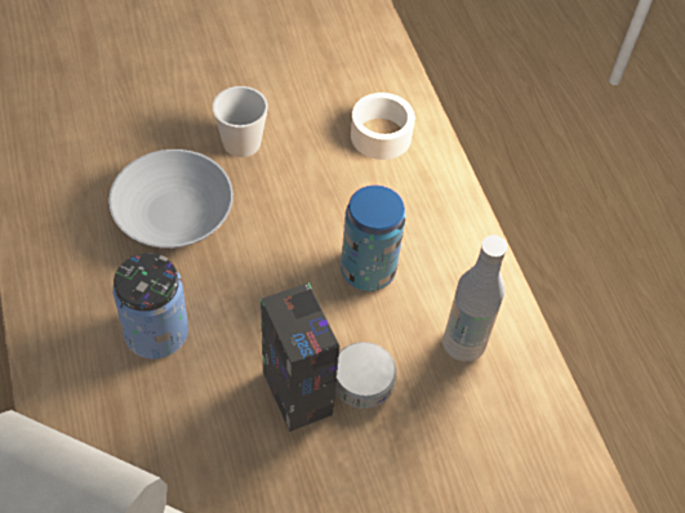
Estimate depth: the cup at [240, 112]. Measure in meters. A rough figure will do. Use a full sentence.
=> From the lens, the cup at [240, 112] is about 1.5 m away.
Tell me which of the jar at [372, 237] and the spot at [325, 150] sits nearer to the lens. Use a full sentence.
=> Measured from the camera, the closer of the jar at [372, 237] and the spot at [325, 150] is the jar at [372, 237].
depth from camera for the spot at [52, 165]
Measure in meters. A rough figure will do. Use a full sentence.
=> From the lens, the spot at [52, 165] is about 1.5 m away.
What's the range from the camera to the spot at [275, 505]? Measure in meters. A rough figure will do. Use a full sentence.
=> The estimated depth of the spot at [275, 505] from the camera is 1.2 m.
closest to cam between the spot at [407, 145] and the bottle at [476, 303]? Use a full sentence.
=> Between the bottle at [476, 303] and the spot at [407, 145], the nearer to the camera turns out to be the bottle at [476, 303].
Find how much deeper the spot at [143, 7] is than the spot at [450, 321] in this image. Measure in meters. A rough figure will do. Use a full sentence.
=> The spot at [143, 7] is farther from the camera than the spot at [450, 321] by 0.4 m.
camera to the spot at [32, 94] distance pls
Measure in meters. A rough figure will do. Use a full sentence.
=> The photo places the spot at [32, 94] at a depth of 1.6 m.
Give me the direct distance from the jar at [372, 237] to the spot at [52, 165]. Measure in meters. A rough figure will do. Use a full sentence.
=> Taking depth into account, the jar at [372, 237] and the spot at [52, 165] are 0.5 m apart.
